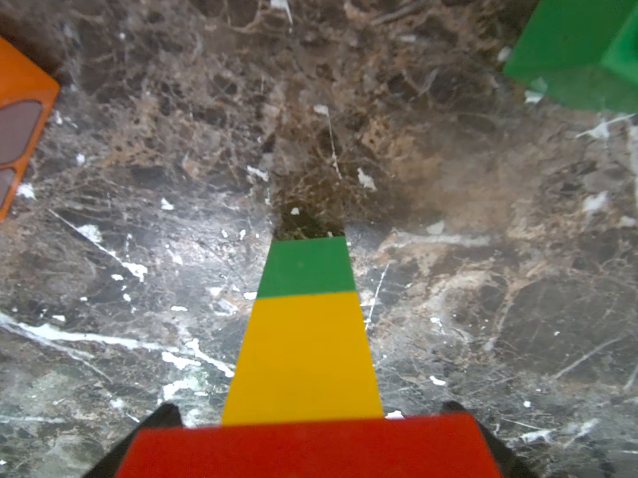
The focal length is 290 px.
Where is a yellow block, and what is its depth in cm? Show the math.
Location: (312, 355)
Opposite edges: (238, 362), (370, 354)
Span in the image = √((370 - 238)² + (362 - 354)²) = 132 px
Actual span ≈ 3.3 cm
Distance from the camera = focal length × actual span / span in the image = 290 × 3.3 / 132 = 7.2 cm
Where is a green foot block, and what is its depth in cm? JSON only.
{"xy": [612, 51], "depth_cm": 6.2}
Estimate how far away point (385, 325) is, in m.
0.144
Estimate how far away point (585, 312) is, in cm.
13.9
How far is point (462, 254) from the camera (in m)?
0.126
